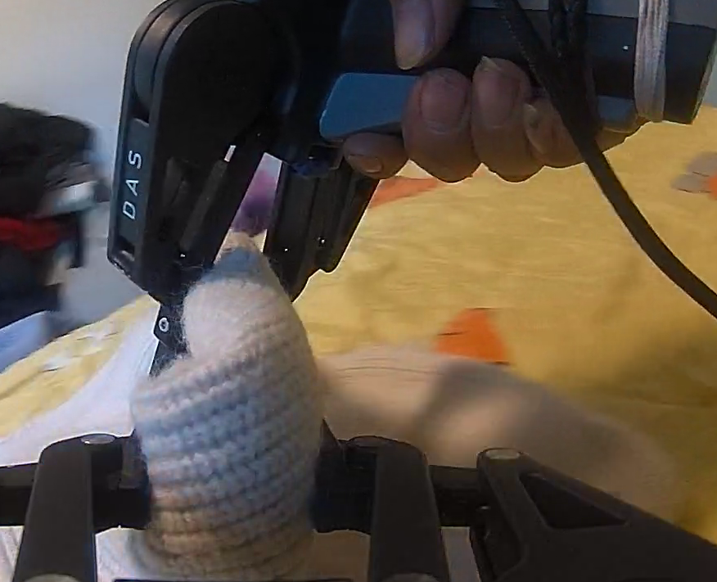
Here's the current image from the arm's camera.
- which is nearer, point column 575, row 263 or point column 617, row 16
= point column 617, row 16
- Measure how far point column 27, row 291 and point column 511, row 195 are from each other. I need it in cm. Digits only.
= 145.4
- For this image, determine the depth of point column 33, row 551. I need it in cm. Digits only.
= 6.3
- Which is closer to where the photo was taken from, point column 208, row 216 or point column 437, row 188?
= point column 208, row 216
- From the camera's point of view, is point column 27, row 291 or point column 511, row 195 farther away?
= point column 27, row 291
